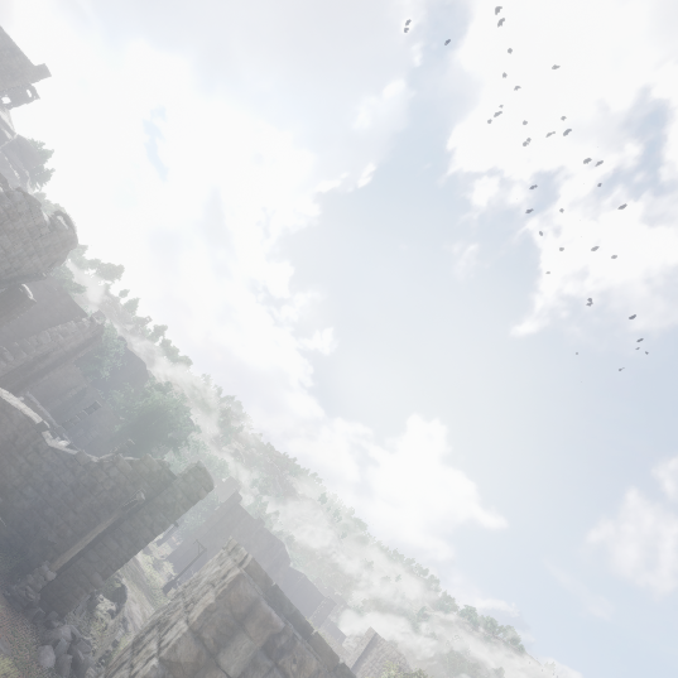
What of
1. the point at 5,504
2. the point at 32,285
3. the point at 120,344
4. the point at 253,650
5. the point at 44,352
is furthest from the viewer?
the point at 120,344

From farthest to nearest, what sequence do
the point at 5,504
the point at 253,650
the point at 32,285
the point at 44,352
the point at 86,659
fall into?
the point at 32,285
the point at 44,352
the point at 5,504
the point at 86,659
the point at 253,650

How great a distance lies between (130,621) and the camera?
2167cm

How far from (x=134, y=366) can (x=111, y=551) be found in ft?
148

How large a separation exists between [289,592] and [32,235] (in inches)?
2485

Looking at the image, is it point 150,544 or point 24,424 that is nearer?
point 24,424

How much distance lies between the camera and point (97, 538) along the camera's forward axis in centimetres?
1556

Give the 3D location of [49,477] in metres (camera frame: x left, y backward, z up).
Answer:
(11.16, -15.24, -5.37)

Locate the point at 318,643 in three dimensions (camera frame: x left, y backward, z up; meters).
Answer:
(0.43, -8.04, -6.18)

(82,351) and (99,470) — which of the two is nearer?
(99,470)

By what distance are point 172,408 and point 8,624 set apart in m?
36.1

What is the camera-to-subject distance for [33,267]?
13300 mm

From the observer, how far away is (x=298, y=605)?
2339 inches

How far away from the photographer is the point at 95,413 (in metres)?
41.1

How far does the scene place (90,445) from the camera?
1574 inches

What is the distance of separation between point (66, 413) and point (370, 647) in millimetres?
41041

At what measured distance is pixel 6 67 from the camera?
148 feet

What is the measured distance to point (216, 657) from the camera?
710 cm

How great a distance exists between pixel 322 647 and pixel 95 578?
1180 cm

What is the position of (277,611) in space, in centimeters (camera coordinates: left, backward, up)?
(123, -779, -537)

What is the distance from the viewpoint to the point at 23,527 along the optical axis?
575 inches

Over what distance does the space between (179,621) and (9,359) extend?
16.9 metres

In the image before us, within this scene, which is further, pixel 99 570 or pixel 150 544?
pixel 150 544
